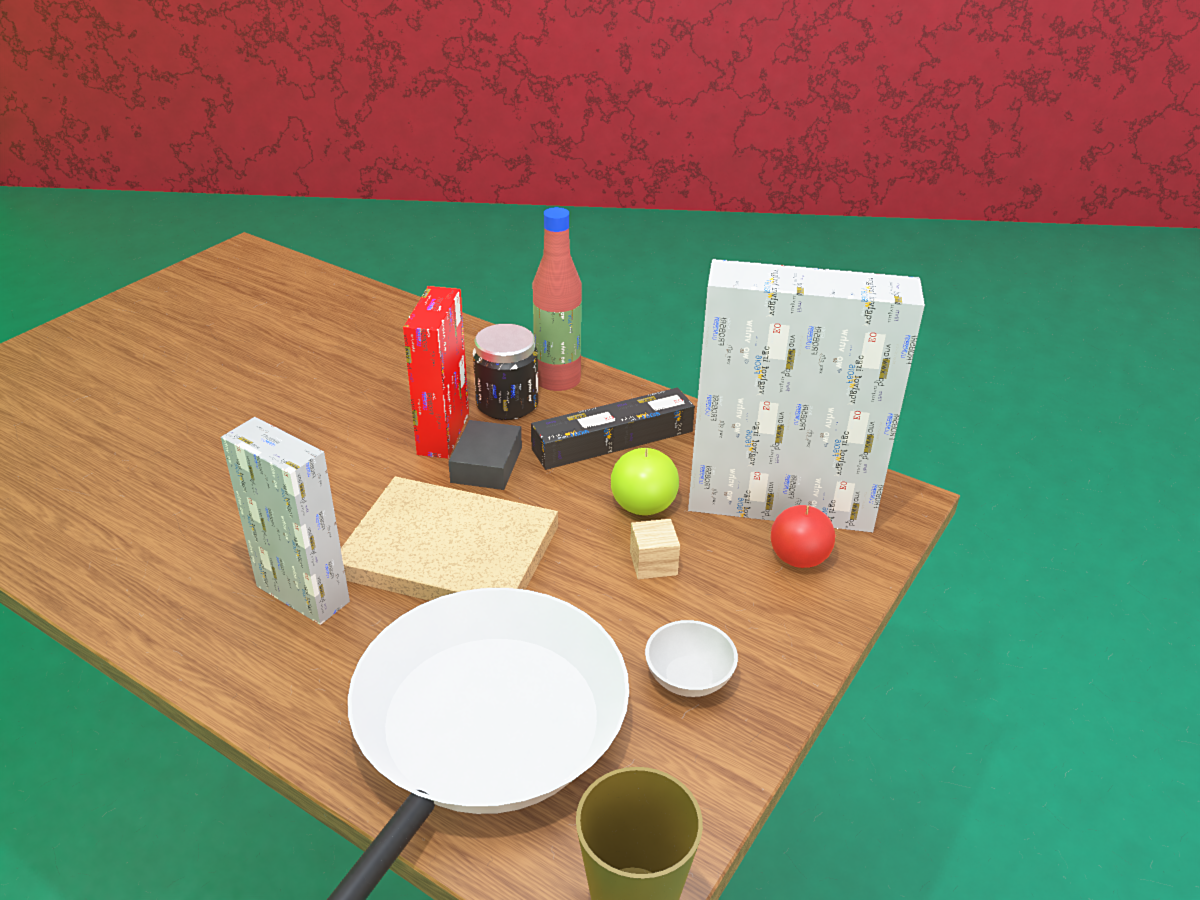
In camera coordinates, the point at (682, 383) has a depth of 113 in.
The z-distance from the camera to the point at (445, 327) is 46 in.
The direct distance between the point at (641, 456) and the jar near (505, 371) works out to 9 in.
